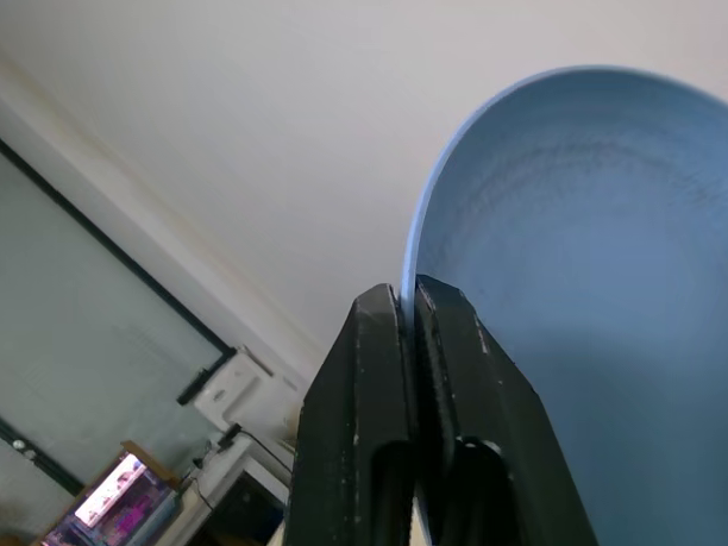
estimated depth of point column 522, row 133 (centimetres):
13
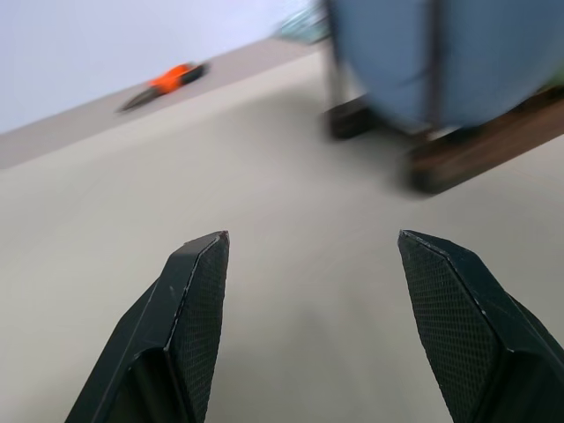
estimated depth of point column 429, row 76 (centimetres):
16
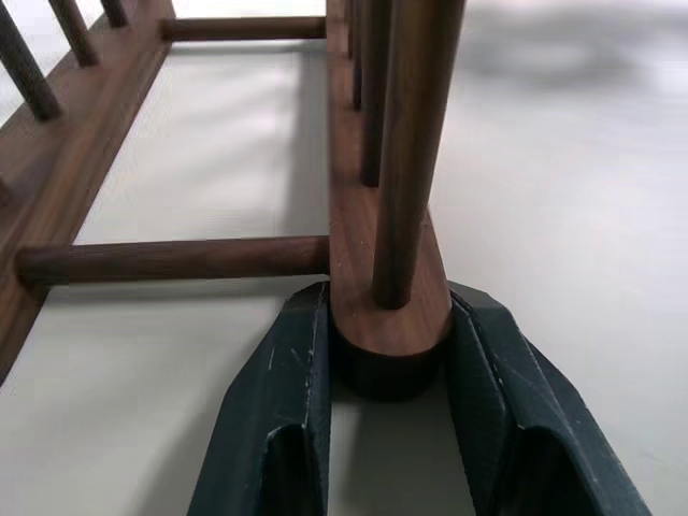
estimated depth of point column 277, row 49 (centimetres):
19
